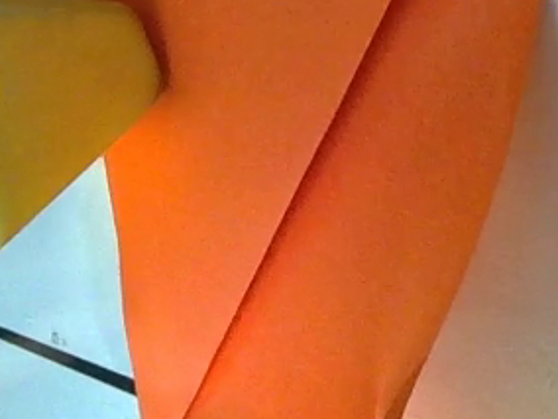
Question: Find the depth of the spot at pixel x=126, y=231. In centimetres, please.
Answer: 15.2 cm

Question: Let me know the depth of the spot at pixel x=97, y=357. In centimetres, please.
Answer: 18.0 cm

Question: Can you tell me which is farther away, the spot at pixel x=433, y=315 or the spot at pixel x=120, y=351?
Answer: the spot at pixel x=120, y=351

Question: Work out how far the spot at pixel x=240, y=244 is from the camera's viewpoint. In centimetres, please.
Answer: 12.6 cm

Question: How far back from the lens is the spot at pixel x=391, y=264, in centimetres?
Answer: 10.3 cm

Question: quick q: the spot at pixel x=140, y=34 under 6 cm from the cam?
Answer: no

